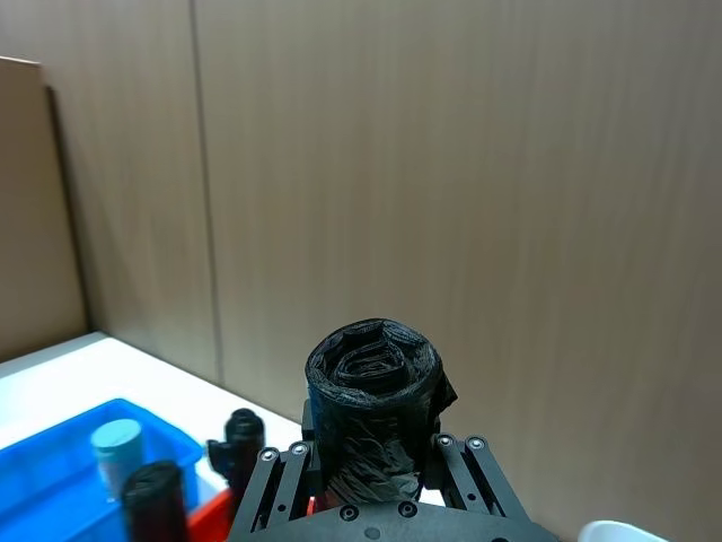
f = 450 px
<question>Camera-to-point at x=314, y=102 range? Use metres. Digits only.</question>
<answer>0.500</answer>
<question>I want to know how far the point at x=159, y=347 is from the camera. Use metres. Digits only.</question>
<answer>0.799</answer>
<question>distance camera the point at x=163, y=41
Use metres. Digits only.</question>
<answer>0.603</answer>
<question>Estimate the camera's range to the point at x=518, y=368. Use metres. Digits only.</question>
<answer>0.435</answer>
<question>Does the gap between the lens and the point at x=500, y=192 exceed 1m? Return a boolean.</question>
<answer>false</answer>
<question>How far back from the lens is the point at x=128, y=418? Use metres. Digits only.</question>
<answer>0.546</answer>
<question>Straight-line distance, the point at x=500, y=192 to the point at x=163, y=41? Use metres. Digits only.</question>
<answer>0.507</answer>
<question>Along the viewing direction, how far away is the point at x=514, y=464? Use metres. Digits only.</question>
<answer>0.463</answer>
